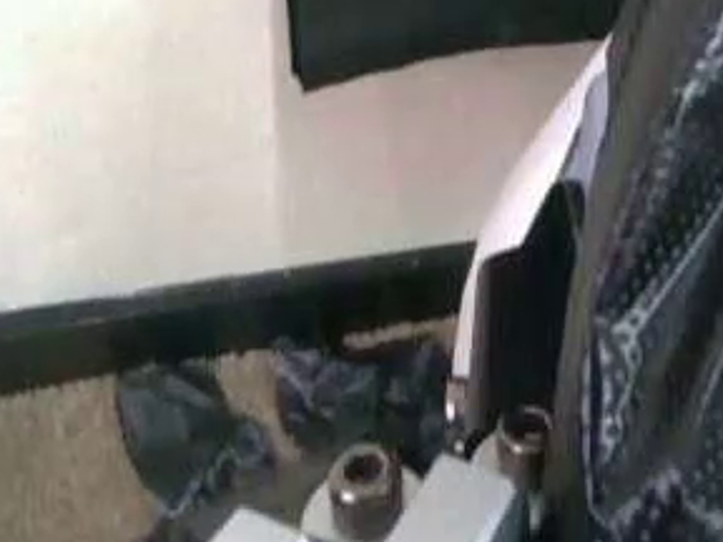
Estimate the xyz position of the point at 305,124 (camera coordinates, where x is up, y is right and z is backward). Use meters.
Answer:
(0.053, -0.025, -0.404)

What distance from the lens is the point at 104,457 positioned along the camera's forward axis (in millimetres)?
473

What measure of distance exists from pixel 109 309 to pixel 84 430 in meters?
0.056

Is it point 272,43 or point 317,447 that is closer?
point 272,43

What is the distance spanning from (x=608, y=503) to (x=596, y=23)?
0.294 meters

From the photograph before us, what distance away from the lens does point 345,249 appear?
479mm

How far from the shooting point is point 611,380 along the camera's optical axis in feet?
0.248

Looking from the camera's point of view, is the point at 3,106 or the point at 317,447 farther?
the point at 317,447

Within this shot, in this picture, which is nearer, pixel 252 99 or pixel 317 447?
pixel 252 99

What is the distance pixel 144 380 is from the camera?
0.488 m

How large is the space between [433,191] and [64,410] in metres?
0.218

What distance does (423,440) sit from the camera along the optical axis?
0.496m

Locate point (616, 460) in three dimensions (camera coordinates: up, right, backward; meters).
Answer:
(-0.014, 0.025, -0.077)

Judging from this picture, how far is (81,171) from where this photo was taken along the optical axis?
1.262ft

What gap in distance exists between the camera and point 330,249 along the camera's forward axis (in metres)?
0.475

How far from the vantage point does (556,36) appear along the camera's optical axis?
0.342m

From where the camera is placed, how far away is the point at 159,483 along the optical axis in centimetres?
46.9

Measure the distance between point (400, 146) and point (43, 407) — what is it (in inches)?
8.64

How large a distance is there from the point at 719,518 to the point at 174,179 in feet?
1.160

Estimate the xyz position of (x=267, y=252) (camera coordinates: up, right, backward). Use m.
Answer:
(0.008, -0.049, -0.463)

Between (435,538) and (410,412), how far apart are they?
0.426 metres
